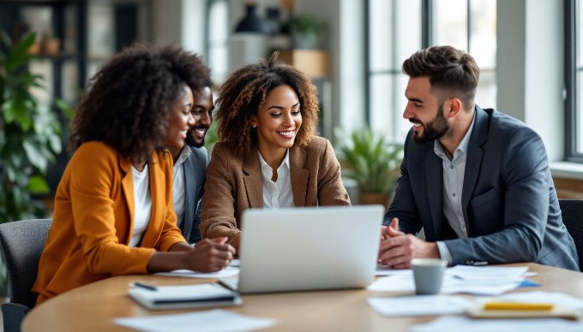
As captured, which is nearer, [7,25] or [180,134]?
[180,134]

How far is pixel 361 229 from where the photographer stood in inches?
75.1

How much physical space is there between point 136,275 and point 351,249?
0.59m

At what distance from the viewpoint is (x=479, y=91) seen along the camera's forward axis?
5.54 m

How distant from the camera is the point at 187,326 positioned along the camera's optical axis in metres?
1.63

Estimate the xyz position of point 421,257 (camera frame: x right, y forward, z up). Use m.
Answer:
(0.34, 2.24, -0.24)

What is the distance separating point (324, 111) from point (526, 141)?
173 inches

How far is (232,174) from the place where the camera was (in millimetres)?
2859

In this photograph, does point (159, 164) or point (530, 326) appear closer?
point (530, 326)

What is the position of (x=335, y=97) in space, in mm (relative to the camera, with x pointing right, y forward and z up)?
(351, 6809, 541)

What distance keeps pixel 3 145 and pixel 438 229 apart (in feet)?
11.6

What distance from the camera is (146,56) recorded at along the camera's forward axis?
2402mm

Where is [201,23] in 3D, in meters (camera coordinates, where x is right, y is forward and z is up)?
(-1.04, 9.90, 1.65)

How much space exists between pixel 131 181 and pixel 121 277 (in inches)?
11.8

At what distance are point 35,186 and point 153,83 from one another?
11.7 feet

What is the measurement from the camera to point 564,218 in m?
2.75

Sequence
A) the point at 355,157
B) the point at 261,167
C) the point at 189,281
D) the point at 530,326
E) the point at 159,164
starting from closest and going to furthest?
the point at 530,326 < the point at 189,281 < the point at 159,164 < the point at 261,167 < the point at 355,157

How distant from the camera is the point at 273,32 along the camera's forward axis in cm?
670

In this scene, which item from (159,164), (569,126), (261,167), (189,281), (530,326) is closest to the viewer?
(530,326)

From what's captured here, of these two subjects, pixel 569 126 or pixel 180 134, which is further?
pixel 569 126

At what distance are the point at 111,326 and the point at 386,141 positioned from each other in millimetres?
5133

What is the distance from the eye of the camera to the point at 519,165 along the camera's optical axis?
8.13 ft

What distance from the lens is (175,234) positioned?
2.51 metres
